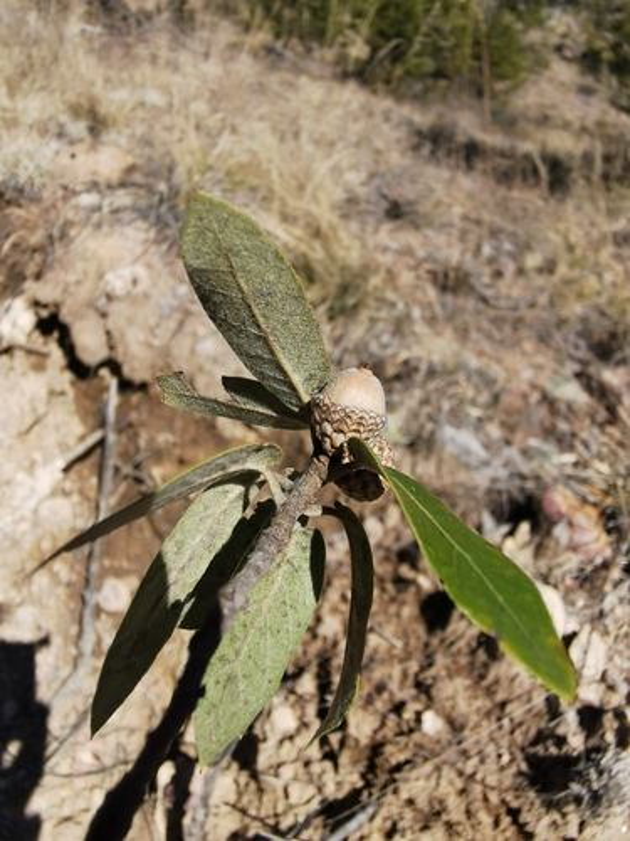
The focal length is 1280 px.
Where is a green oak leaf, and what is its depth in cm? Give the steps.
Location: (483, 581)
Opposite edges: (355, 439), (573, 695)
Apparent span = √((573 - 355)² + (695 - 439)²) = 336 px
Actual span ≈ 4.9 cm
Distance from the camera = focal length × actual span / apparent span = 1280 × 4.9 / 336 = 18.7 cm
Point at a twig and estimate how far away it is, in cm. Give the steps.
Location: (94, 549)
Opposite edges: (64, 693), (115, 377)
Apparent span = √((115 - 64)² + (693 - 377)²) = 320 px
Actual span ≈ 10.4 cm
Distance from the camera = focal length × actual span / apparent span = 1280 × 10.4 / 320 = 41.6 cm
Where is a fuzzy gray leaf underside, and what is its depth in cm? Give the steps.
Location: (172, 591)
Opposite edges: (91, 722), (239, 483)
Apparent span = √((239 - 91)² + (722 - 483)²) = 281 px
Actual span ≈ 5.1 cm
Distance from the camera = focal length × actual span / apparent span = 1280 × 5.1 / 281 = 23.2 cm
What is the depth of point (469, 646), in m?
0.412
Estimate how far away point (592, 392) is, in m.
0.544
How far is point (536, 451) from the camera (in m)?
0.500
